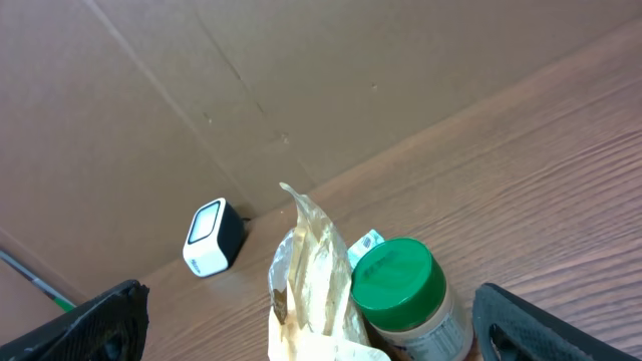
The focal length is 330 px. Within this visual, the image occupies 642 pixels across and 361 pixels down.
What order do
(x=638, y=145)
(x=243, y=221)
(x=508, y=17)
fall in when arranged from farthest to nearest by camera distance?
(x=243, y=221), (x=508, y=17), (x=638, y=145)

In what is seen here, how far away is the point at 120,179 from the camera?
716 millimetres

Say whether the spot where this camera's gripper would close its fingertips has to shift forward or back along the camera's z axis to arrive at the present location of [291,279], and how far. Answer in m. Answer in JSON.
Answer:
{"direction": "forward", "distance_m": 0.133}

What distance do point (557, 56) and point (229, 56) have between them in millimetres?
541

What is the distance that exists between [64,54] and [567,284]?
0.799 m

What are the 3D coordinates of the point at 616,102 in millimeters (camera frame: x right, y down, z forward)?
(343, -88, 372)

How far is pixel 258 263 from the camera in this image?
53.9 centimetres

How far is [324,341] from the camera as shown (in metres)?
0.206

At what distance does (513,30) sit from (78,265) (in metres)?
1.125

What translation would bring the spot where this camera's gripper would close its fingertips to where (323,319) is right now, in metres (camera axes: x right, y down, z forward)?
(0.004, 0.061, 0.128)

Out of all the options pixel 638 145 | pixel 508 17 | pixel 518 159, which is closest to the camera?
pixel 638 145

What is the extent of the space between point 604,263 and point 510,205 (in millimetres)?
105

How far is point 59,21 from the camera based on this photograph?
22.14 inches

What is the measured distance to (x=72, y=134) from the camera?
67.2 centimetres

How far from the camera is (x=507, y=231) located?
1.021 feet

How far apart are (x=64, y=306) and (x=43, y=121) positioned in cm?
61.9

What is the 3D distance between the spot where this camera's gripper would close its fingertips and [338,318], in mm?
148

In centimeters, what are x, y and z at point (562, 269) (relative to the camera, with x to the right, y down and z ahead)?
(19.1, 7.1, 25.3)

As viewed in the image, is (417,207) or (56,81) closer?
(417,207)

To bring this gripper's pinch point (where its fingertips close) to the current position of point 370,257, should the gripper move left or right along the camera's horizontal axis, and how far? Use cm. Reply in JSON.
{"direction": "right", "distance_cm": 4.2}

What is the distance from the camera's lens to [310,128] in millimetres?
615

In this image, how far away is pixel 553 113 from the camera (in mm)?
420

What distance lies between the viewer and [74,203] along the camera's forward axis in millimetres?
765

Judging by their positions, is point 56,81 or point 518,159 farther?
point 56,81

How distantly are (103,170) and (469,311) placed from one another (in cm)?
75.2

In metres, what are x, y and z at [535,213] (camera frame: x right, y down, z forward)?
(0.209, 0.033, 0.311)

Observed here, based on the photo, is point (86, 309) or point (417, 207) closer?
point (86, 309)
